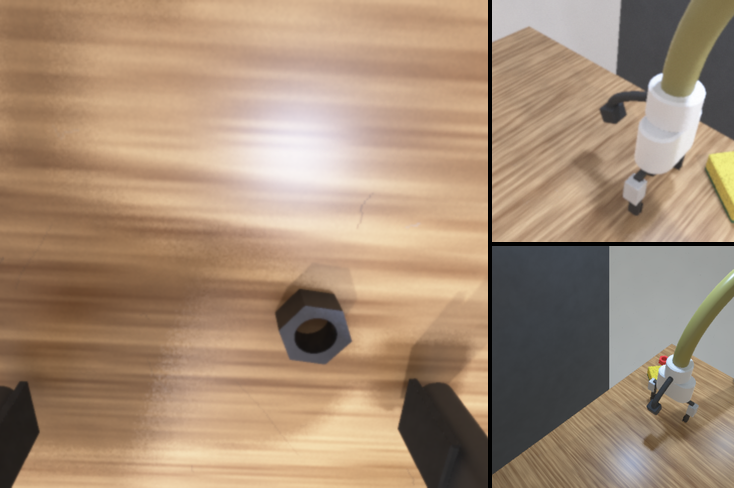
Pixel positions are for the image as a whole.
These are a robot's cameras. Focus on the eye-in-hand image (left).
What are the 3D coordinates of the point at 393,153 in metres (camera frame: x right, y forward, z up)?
(0.033, 0.090, 0.020)

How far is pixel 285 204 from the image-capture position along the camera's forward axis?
94mm

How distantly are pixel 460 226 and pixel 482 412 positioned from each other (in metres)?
0.062

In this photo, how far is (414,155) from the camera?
9.0cm

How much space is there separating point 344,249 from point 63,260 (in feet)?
0.227

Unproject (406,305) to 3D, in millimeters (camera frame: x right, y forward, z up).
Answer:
(42, 106, -16)

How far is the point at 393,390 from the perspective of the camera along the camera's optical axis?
0.117 m

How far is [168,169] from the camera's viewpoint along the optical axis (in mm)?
89

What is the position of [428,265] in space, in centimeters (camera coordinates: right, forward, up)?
(4.6, 10.2, -0.5)

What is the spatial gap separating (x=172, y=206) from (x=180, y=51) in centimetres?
3.3

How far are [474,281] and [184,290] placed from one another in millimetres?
74

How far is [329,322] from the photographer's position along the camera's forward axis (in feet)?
0.347

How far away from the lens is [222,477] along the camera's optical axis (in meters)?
0.129

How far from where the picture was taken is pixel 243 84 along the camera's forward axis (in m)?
0.083

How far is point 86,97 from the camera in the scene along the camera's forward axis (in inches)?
3.24

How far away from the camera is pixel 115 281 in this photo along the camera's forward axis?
3.92 inches

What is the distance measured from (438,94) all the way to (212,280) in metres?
0.065
